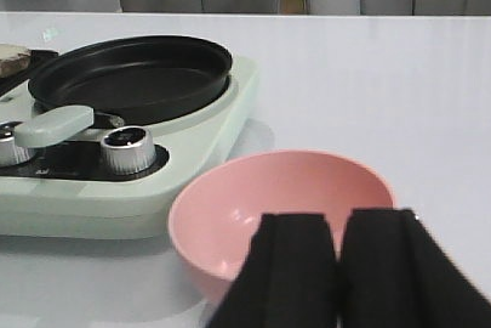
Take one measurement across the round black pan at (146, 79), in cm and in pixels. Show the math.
Actual size: about 15.9 cm
Edge pixels: (29, 88), (228, 74)
Size in pixels = sqrt((228 - 29)^2 + (88 - 74)^2) = 199 px
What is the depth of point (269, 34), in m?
0.835
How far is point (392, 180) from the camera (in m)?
0.481
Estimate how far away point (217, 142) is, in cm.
43.4
